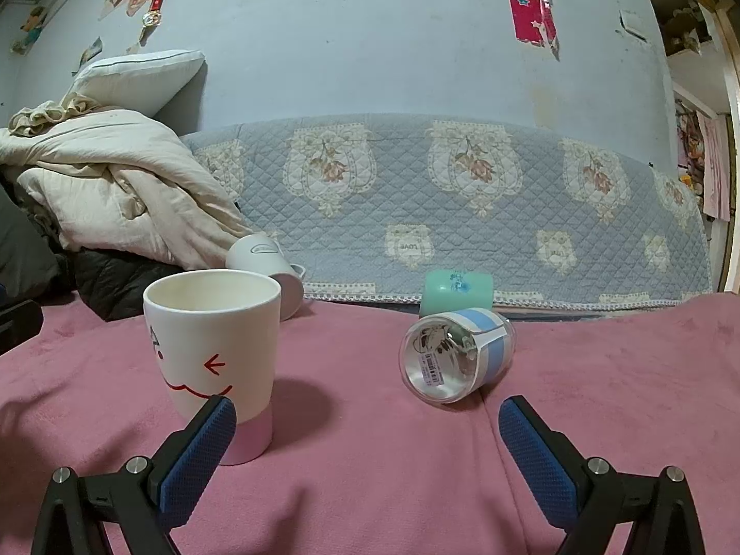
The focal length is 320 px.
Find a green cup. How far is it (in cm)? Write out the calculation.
Pixel: (449, 289)
Endpoints: (423, 293), (493, 293)
Apparent span = 493 - 423 = 70 px
True span ~ 8.9 cm
Distance from the camera = focal length * true span / apparent span = 320 * 8.9 / 70 = 40.7 cm
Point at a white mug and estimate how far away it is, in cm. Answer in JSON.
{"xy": [212, 322], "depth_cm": 12.9}
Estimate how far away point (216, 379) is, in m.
0.140
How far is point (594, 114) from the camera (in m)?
0.533
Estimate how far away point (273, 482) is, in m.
0.162
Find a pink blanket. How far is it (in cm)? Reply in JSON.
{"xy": [383, 508], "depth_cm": 15.4}
